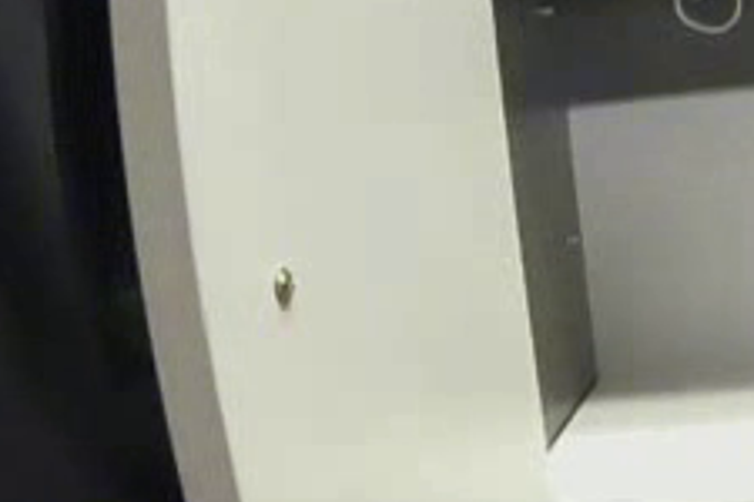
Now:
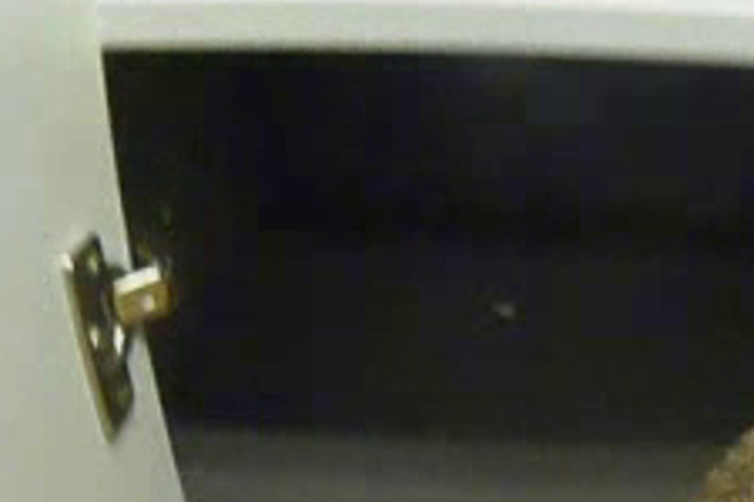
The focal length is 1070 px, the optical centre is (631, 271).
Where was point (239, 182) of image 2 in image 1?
out of view
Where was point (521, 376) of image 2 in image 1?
out of view
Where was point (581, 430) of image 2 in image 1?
out of view
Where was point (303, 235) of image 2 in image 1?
out of view
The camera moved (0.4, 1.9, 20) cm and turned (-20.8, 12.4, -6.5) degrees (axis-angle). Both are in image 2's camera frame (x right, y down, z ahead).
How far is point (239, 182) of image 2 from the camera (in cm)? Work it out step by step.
In image 1: out of view, so can't triangulate
Depth by eye ≈ 47.6 cm
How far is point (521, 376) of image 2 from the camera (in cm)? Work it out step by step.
In image 1: out of view, so can't triangulate
Depth by eye ≈ 43.9 cm
